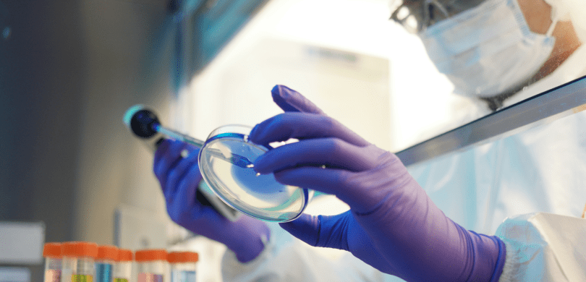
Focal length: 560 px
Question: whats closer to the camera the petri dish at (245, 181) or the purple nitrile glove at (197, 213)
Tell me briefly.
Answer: The petri dish, it seems.

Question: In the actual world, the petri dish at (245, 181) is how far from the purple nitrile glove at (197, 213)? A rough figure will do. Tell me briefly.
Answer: Approximately 0.23 meters.

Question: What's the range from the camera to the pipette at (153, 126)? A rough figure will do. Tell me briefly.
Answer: Roughly 0.60 meters from the viewpoint.

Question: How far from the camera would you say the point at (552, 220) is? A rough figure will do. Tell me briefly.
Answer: 0.40 meters.

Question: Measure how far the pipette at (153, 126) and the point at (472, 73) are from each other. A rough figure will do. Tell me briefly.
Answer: roughly 0.33 meters

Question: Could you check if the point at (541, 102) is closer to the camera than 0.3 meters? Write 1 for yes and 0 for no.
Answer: 0

